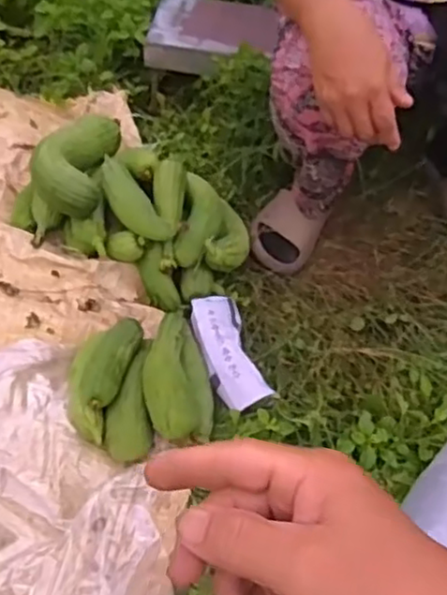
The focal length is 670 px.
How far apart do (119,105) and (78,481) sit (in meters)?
0.643

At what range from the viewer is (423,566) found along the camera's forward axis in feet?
0.860

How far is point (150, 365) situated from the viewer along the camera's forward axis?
0.854m

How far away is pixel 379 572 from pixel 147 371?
619 mm

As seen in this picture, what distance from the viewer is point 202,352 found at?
916 millimetres

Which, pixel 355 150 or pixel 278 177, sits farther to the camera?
pixel 278 177

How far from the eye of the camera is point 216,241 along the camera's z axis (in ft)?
3.211

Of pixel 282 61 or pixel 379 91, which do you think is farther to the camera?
pixel 282 61

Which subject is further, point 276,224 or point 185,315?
point 276,224

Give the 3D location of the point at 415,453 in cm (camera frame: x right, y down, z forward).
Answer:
(25.2, 20.5, 85.5)

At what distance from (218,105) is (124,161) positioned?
227mm

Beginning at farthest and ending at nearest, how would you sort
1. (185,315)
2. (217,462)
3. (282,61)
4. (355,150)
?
(185,315), (355,150), (282,61), (217,462)

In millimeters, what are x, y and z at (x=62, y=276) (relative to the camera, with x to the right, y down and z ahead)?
(-241, -30, 1006)

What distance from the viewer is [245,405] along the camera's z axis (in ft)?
2.821

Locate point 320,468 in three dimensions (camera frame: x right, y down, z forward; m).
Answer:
(0.042, 0.074, 0.283)

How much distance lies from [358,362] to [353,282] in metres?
0.153

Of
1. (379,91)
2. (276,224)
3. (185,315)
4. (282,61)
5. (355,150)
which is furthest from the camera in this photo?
(276,224)

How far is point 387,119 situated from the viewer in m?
0.690

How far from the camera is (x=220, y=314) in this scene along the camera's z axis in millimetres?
951

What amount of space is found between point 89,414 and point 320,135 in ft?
1.461

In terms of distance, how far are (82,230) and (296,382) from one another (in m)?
0.374

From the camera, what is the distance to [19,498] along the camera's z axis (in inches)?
31.10

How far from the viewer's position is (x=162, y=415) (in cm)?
82.9
